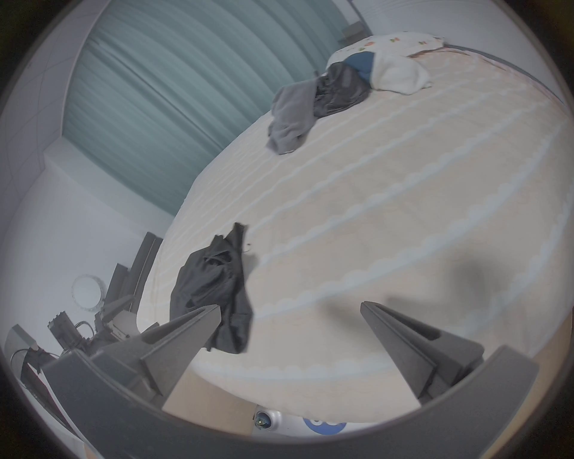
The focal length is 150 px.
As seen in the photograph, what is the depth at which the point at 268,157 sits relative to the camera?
0.428 metres

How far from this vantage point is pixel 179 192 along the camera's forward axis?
188.1cm

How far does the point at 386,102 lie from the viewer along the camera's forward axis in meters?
0.239

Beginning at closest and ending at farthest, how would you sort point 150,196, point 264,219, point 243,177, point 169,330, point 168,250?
point 169,330, point 264,219, point 243,177, point 168,250, point 150,196

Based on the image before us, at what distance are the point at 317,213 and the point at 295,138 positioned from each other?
23.1cm

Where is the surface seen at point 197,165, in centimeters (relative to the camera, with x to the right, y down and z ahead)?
(-104.6, -75.7, 158.8)

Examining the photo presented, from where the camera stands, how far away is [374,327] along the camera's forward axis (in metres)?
0.072

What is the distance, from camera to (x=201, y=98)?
1.036 meters

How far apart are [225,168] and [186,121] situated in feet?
3.758

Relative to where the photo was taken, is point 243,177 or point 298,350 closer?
point 298,350

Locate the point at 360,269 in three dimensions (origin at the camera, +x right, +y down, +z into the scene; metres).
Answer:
(0.074, 0.039, 0.143)

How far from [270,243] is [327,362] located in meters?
0.177

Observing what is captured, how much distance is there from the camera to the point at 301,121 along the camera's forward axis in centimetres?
34.8

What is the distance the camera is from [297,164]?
0.313 metres

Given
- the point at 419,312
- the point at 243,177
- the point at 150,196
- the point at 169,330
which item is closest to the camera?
the point at 169,330

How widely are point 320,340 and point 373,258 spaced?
0.096 metres

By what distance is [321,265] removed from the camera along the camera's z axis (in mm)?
172

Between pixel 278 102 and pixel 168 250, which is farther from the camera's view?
pixel 168 250

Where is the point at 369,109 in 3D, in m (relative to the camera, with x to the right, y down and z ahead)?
(0.183, -0.267, 0.263)

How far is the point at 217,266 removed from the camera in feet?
0.913

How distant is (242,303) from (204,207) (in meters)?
0.508
